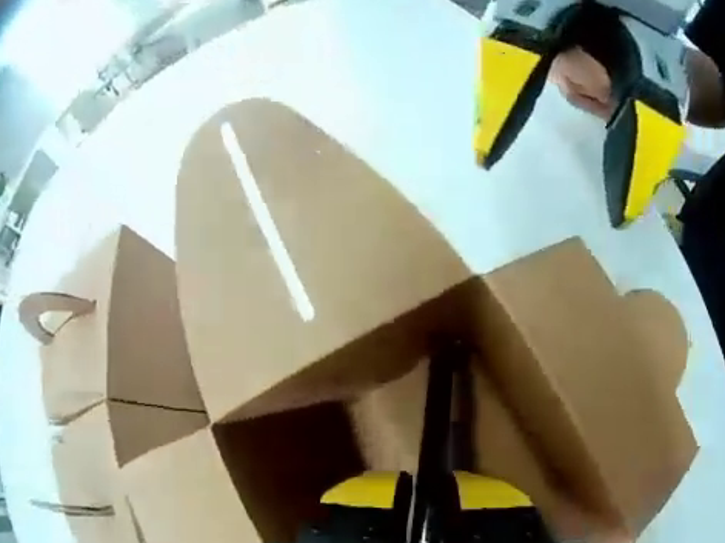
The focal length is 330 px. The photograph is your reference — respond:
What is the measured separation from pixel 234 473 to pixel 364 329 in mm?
62

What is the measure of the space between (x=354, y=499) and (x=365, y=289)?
63 millimetres

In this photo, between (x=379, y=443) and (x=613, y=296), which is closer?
(x=613, y=296)

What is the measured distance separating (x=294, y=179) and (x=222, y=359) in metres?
0.060

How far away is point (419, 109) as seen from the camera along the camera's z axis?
0.245 meters

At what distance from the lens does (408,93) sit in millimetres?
259

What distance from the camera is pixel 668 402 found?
0.059 meters

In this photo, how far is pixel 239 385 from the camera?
8.7cm

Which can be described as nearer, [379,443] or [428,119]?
[379,443]

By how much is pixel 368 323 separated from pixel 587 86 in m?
0.163

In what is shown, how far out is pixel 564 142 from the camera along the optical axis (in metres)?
0.205

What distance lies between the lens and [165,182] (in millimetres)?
290

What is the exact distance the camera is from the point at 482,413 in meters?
0.115

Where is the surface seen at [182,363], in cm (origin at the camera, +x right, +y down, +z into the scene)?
(-11.1, 5.0, 17.0)

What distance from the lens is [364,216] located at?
96 mm

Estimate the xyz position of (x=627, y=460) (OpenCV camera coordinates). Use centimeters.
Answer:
(7.0, 4.9, 5.4)

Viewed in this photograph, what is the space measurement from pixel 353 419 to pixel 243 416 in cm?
7.2

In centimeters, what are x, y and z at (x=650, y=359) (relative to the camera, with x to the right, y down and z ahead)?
(8.6, 2.3, 6.6)

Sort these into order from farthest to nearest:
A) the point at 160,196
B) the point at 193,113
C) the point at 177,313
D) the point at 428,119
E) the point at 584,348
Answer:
1. the point at 193,113
2. the point at 160,196
3. the point at 428,119
4. the point at 177,313
5. the point at 584,348

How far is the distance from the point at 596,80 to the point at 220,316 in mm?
193

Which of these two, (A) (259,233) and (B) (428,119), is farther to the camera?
(B) (428,119)

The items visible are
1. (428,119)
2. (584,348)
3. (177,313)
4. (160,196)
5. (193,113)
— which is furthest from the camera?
(193,113)

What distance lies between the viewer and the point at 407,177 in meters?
0.213
